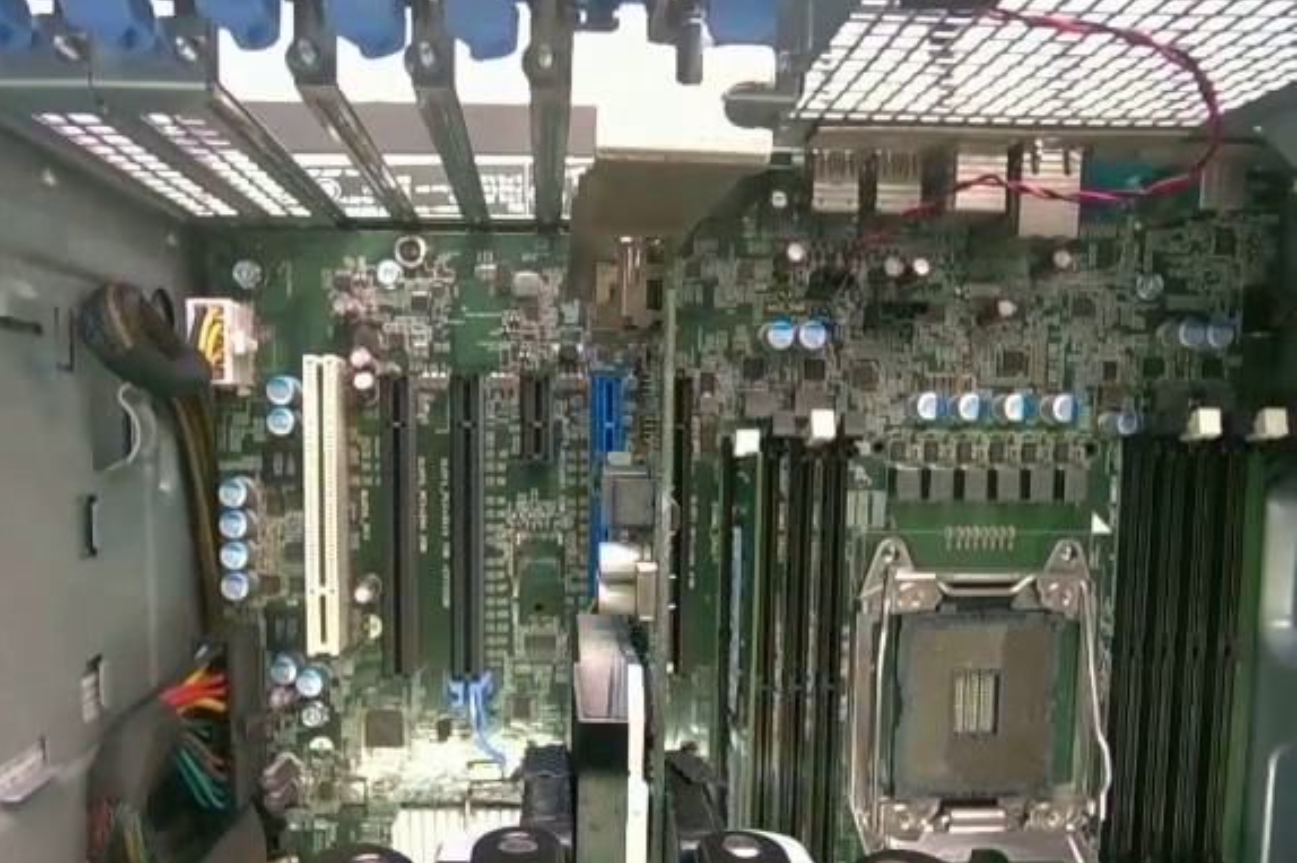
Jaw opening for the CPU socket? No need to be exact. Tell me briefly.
Just about 79 millimetres.
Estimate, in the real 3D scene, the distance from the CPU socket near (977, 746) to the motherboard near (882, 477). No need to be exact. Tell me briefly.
90 millimetres or so.
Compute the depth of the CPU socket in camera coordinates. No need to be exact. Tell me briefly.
Somewhere near 275 millimetres.
